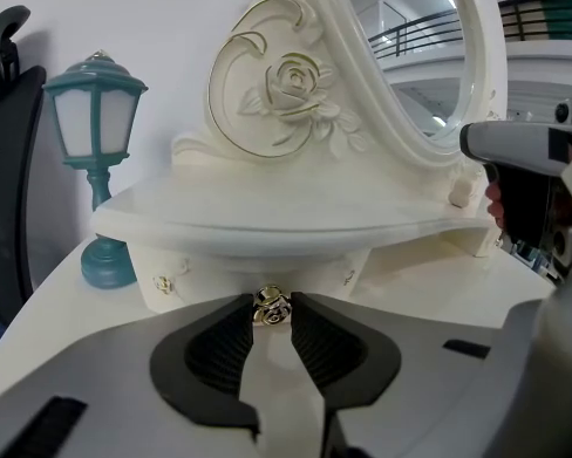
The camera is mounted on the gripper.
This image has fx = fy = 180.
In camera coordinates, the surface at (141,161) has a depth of 17.5 cm.
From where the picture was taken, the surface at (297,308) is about 10.4 cm away.
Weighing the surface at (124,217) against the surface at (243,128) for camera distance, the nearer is the surface at (124,217).
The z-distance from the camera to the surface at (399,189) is 26.6 cm.
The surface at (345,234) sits 8.7 cm from the camera.
